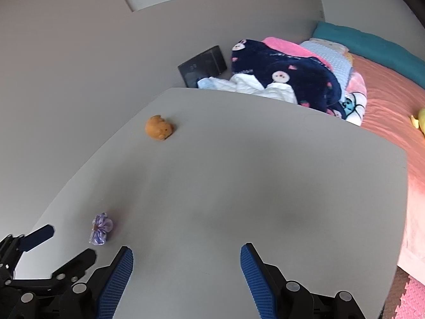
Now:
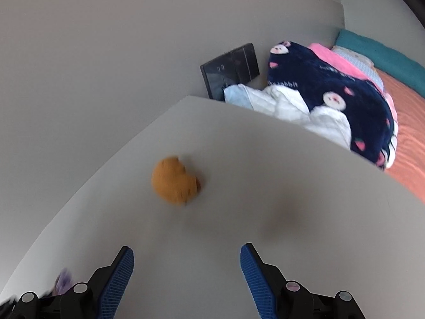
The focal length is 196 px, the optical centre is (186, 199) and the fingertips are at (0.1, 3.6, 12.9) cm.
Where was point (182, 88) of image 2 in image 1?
[166, 83]
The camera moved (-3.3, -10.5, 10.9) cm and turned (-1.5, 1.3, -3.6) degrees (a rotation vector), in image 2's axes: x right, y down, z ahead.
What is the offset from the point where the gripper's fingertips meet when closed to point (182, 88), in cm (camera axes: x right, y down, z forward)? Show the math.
Match in image 1: (166, 83)
Lens distortion: too large to triangulate
Depth ≈ 28.6 cm
Right of the camera ≈ -0.6 cm
Down from the camera ≈ -18.2 cm
Offset = (right, down, depth) − fingertips = (-0.6, -18.2, 28.6) − (0.1, 3.6, 12.9) = (-0.7, -21.8, 15.7) cm
Between the fingers? no
